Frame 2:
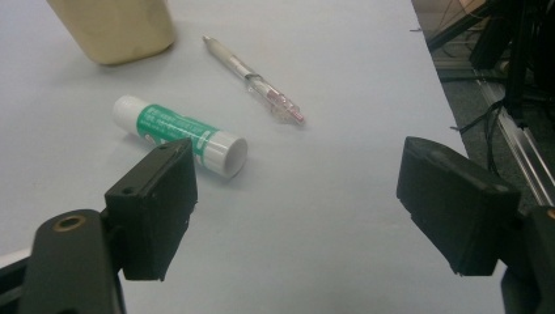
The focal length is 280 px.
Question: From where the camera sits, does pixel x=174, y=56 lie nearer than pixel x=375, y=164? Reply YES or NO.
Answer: NO

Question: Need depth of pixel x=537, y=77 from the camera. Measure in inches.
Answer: About 39.4 in

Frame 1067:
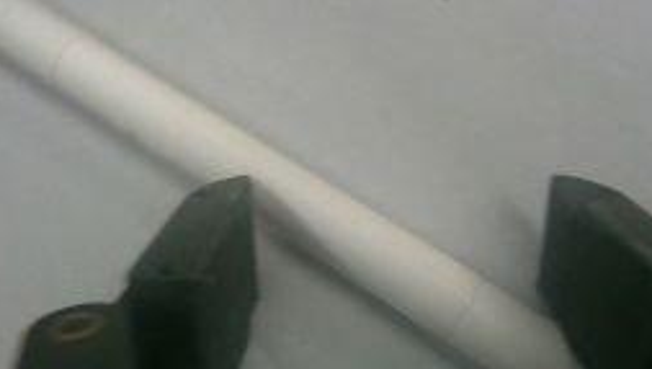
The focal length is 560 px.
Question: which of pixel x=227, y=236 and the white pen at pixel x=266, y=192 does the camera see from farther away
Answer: The white pen at pixel x=266, y=192

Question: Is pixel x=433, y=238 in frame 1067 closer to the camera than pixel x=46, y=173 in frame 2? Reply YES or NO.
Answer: YES

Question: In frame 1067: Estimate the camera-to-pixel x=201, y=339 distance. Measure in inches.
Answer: About 2.6 in

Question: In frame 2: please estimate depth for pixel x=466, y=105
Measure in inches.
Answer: About 44.4 in

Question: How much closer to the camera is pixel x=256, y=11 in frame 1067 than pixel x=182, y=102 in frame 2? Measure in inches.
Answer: 3.9 in

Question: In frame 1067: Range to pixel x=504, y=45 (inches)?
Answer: About 4.9 in

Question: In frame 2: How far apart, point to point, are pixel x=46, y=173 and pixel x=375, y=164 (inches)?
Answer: About 8.7 in

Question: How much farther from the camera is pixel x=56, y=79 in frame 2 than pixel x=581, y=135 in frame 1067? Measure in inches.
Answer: 5.8 in

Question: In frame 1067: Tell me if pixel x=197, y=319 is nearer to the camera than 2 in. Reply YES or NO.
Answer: NO

